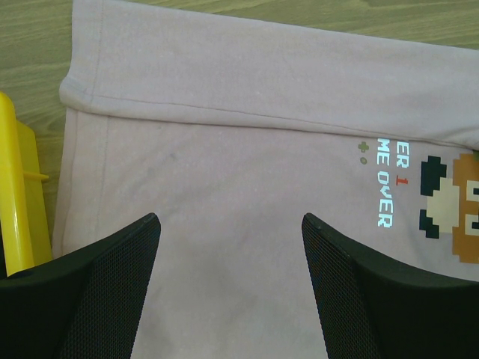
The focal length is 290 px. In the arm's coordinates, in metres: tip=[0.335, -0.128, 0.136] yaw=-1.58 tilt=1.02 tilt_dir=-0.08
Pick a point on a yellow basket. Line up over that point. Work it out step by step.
Yellow basket: at (27, 248)
Where the gripper would land: (221, 222)
Gap right in the picture ≈ -0.132 m
Gap up in the picture ≈ -0.017 m
Picture right, in the arm's axes = (cos(yaw), sin(yaw)) = (cos(-1.58), sin(-1.58)) = (-0.009, -1.000)
Picture up, in the arm's axes = (-sin(yaw), cos(yaw)) = (1.000, -0.009)
Move = gap right · picture right + gap up · picture up = -0.132 · (-0.009, -1.000) + (-0.017) · (1.000, -0.009) = (-0.016, 0.132) m
New position = tip + move = (0.335, -0.128) + (-0.016, 0.132) = (0.319, 0.004) m
Length of the move = √((-0.016)² + 0.132²) = 0.133 m
Already lined up (within 0.02 m)? 0.133 ≥ 0.02, so no
